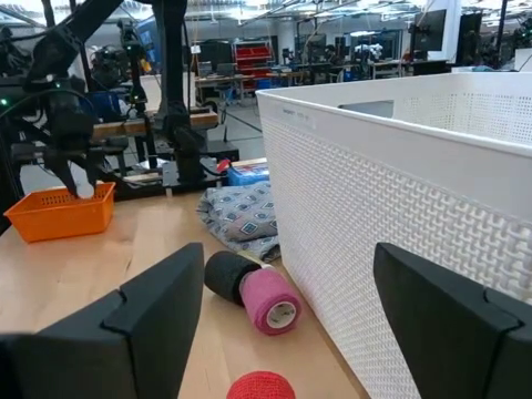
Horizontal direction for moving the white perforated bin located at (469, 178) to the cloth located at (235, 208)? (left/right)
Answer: left
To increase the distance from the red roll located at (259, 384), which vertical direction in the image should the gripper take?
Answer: up
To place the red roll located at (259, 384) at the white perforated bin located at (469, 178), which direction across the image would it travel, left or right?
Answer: right
